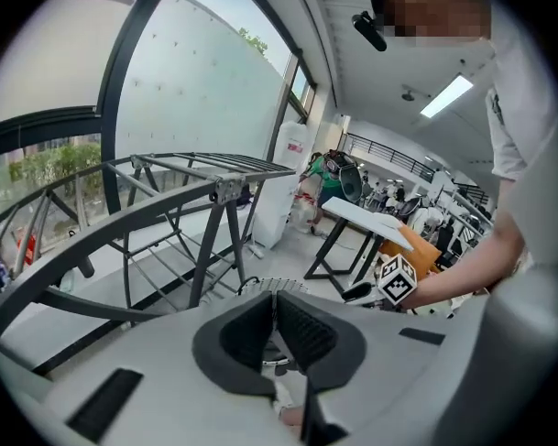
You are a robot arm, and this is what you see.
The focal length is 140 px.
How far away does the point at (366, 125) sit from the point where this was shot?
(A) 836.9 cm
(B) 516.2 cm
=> B
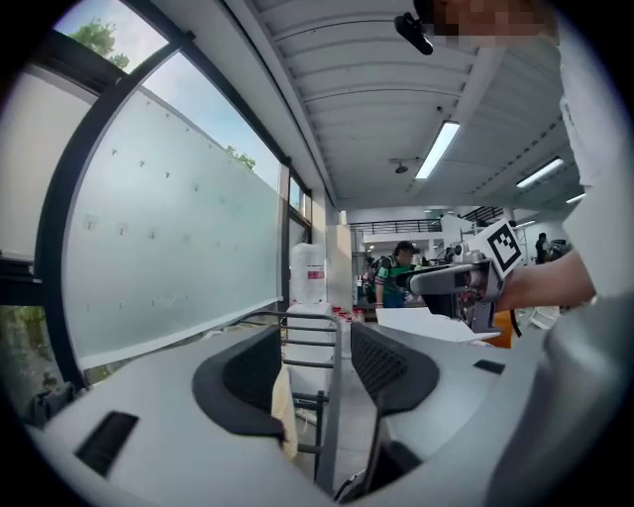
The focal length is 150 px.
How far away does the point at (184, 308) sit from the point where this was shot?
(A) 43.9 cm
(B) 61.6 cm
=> B
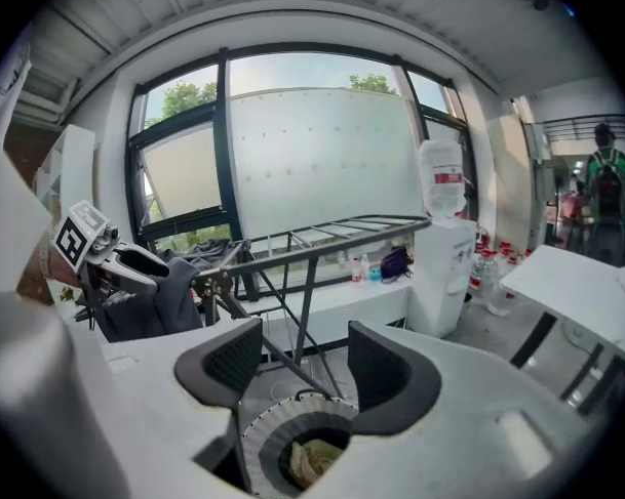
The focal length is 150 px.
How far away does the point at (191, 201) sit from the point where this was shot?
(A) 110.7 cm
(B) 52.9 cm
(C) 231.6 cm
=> A
